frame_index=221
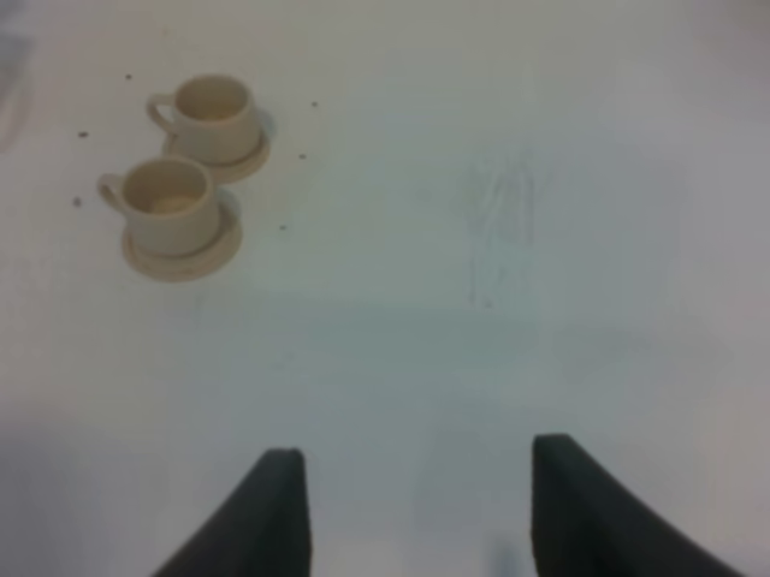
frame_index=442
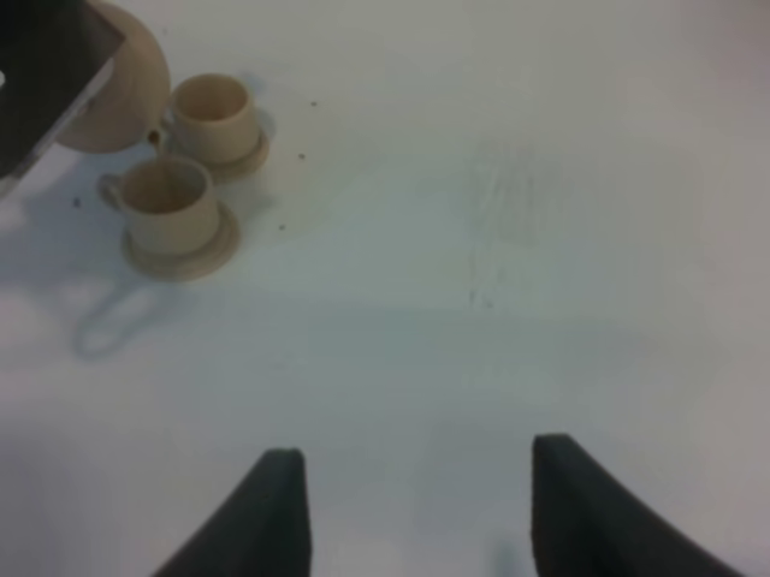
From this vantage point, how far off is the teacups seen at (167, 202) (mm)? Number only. 466
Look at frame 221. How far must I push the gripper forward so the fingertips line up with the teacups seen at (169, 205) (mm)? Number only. 357
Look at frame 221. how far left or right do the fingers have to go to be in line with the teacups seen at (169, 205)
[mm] 130 left
